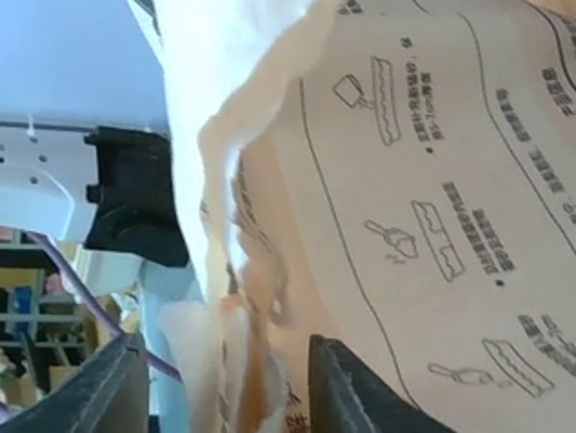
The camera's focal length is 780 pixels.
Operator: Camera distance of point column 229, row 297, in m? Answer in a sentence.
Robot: Point column 229, row 297 has a depth from the camera of 0.133 m.
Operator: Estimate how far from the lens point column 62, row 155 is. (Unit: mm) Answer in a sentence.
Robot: Point column 62, row 155 sits 525 mm from the camera.
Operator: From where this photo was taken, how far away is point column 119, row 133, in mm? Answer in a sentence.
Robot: In camera coordinates, point column 119, row 133 has a depth of 559 mm.
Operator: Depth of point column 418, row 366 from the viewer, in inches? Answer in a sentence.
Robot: Along the camera's viewing axis, point column 418, row 366 is 5.9 in out.
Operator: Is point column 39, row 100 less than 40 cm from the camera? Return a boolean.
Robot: false
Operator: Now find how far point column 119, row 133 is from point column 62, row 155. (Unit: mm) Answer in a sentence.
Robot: The direct distance between point column 62, row 155 and point column 119, row 133 works out to 50 mm.
